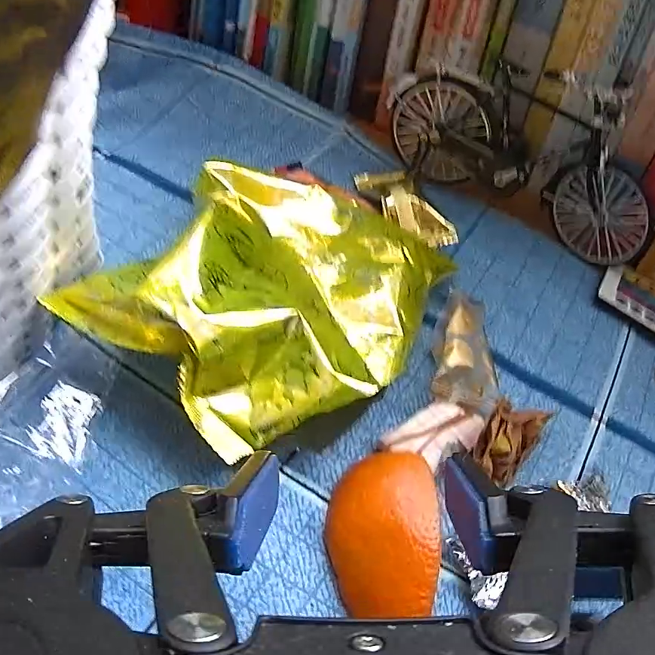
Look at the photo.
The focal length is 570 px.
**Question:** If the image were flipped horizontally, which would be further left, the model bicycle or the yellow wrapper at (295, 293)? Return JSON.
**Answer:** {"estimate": "the model bicycle"}

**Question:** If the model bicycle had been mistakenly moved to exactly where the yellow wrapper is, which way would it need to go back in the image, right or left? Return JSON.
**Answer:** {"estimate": "right"}

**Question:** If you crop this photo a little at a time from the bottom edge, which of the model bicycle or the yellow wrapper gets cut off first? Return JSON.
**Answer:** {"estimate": "the yellow wrapper"}

